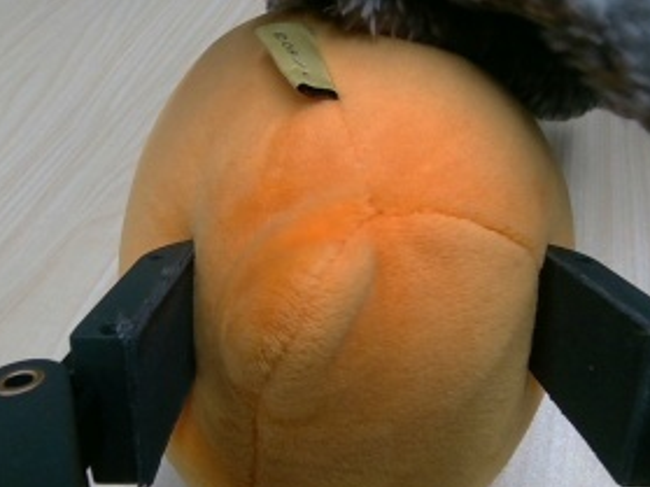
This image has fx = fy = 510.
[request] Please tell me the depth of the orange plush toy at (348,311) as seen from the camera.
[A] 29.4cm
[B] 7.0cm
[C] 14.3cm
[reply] [B] 7.0cm
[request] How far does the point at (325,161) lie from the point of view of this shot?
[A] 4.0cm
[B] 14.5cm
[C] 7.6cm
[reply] [C] 7.6cm
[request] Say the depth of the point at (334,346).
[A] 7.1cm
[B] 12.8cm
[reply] [A] 7.1cm
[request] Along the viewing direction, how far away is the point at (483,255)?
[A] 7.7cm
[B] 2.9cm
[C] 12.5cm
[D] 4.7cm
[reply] [A] 7.7cm
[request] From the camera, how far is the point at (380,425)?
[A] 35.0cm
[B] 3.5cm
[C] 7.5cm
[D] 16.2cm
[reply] [C] 7.5cm
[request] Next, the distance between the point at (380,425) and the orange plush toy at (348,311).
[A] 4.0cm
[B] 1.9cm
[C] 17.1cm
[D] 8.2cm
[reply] [B] 1.9cm
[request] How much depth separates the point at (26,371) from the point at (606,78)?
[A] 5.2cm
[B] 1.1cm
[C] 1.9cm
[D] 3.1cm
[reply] [D] 3.1cm
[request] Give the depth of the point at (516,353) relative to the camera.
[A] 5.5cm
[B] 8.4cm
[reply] [B] 8.4cm
